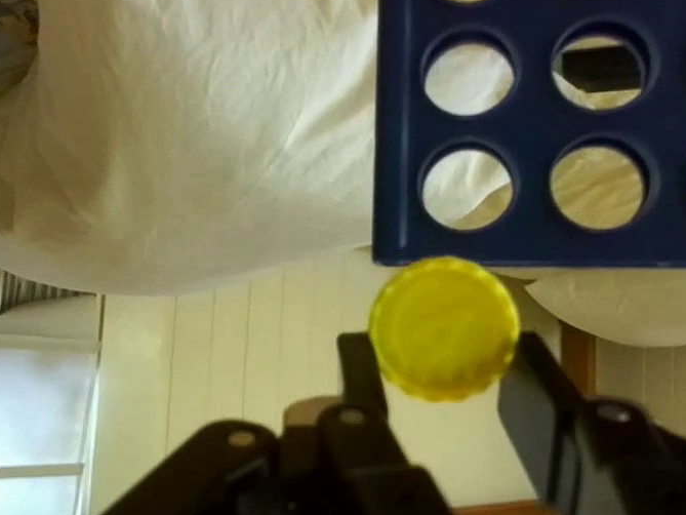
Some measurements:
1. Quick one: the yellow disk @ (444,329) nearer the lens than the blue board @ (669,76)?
yes
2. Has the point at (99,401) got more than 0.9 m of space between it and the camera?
yes
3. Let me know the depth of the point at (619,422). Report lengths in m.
0.125 m
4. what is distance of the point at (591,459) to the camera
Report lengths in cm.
11.6 cm
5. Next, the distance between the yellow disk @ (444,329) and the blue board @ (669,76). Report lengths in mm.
97 mm
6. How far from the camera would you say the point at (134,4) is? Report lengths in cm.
40.9 cm
